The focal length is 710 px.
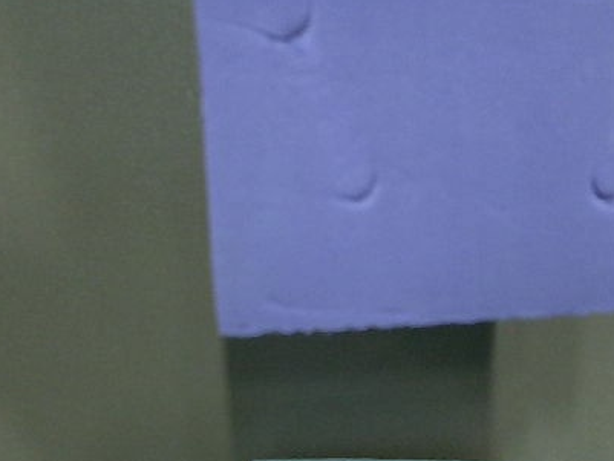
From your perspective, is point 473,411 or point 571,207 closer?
point 571,207

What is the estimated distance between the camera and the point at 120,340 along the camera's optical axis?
6.52 inches

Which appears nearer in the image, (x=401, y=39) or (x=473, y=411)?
(x=401, y=39)

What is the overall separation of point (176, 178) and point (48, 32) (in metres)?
0.042

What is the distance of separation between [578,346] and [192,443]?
0.314 ft

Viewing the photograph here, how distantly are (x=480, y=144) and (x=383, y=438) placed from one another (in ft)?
0.311

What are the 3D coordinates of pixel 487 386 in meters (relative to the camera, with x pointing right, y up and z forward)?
(0.044, -0.038, 0.170)

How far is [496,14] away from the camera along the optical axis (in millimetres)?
98

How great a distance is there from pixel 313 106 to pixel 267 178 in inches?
0.47

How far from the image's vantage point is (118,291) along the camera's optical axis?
0.538 ft

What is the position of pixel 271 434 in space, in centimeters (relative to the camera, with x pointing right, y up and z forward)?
(-0.8, -4.9, 17.0)

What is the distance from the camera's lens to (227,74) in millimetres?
98

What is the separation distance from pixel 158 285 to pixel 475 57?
9.5 cm

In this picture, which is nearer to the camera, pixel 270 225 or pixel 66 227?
pixel 270 225

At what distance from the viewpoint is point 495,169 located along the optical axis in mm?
101

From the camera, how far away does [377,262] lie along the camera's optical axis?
102 mm

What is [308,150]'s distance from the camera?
0.328ft

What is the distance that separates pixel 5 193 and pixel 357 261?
0.313 ft

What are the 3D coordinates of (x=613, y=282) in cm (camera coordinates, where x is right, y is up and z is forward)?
(4.5, -0.8, 10.4)

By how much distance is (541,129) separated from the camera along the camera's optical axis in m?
0.101

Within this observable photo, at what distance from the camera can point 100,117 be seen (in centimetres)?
15.8
